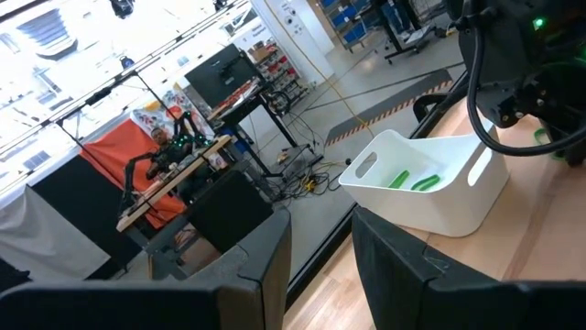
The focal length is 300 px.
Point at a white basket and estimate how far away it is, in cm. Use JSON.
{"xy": [446, 211], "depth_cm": 32.6}
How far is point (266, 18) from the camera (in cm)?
486.8
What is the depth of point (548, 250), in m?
0.276
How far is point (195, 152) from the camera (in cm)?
270.0
